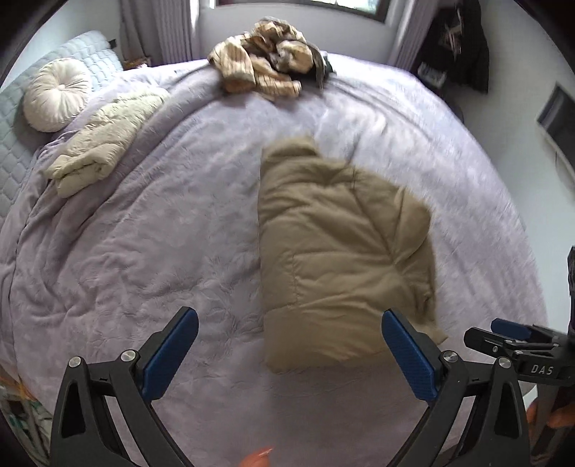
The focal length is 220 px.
Please tell me the depth of the surface at (431,163) as seen from the camera.
a) 11 cm
b) 49 cm
c) 30 cm
d) 18 cm
b) 49 cm
Please tell me the depth of the surface at (438,92) as seen from the camera.
a) 46 cm
b) 72 cm
c) 112 cm
c) 112 cm
Please tell me the depth of the surface at (360,129) as seen from the camera.
a) 101 cm
b) 48 cm
b) 48 cm
Please tell me the depth of the surface at (404,403) as seen from the camera.
a) 49 cm
b) 15 cm
c) 33 cm
d) 22 cm
d) 22 cm
Please tell me the depth of the surface at (466,282) as seen from the camera.
a) 51 cm
b) 32 cm
b) 32 cm
